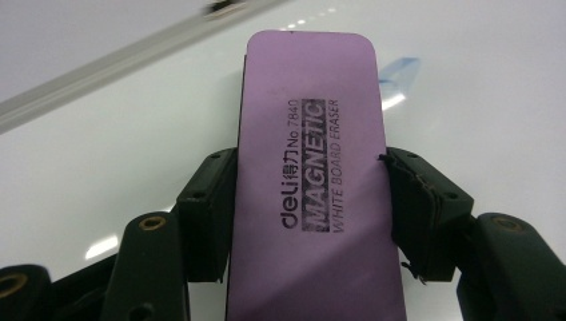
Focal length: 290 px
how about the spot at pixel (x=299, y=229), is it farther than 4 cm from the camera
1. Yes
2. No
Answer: 1. Yes
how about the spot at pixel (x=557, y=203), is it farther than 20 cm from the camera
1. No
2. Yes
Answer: 1. No
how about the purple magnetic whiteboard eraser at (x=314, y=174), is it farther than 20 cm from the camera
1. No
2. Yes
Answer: 1. No
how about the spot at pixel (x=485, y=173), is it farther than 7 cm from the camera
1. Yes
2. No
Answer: 1. Yes
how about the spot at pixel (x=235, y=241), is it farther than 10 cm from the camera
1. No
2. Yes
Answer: 1. No
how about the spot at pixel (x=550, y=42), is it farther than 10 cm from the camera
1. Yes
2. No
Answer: 1. Yes
